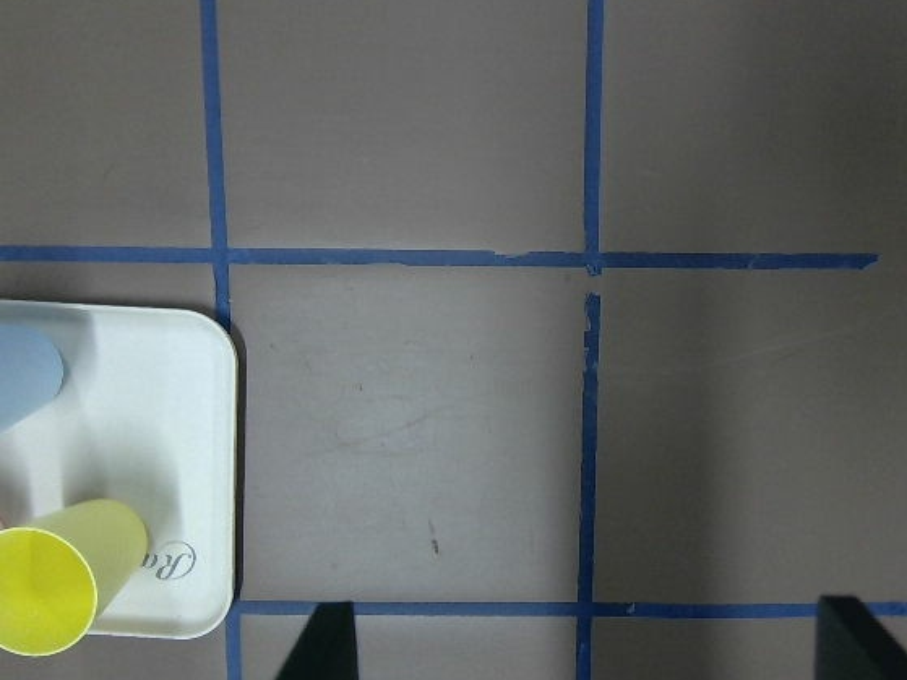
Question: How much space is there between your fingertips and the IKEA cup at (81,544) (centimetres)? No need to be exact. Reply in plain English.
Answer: The Euclidean distance from the gripper fingertips to the IKEA cup at (81,544) is 38 centimetres.

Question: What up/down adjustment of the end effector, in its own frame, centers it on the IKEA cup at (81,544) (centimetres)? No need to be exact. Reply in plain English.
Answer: The gripper's vertical error to the IKEA cup at (81,544), expressed in its own frame, is 9 centimetres down.

